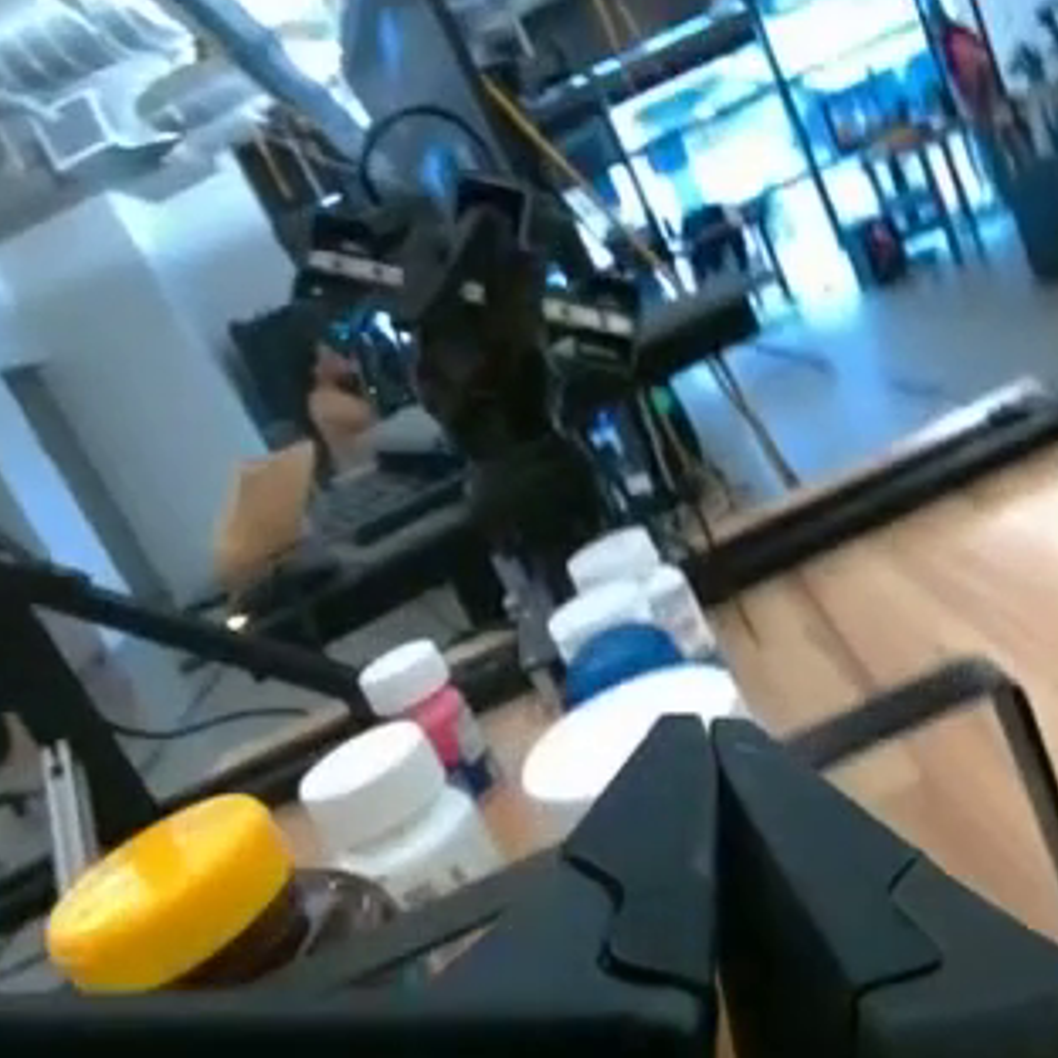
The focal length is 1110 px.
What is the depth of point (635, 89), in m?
4.674
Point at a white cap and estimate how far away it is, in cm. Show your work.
Position in the image: (374, 781)
Opposite edges: (309, 816), (436, 753)
Apparent size = sqrt((436 - 309)^2 + (816 - 753)^2) = 142 px
Real size: about 4.3 cm
Depth = focal length * real size / apparent size = 1110 * 4.3 / 142 = 33.6 cm
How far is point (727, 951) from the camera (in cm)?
9.2
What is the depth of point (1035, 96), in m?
4.278
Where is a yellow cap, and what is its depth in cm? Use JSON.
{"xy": [171, 896], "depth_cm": 20.2}
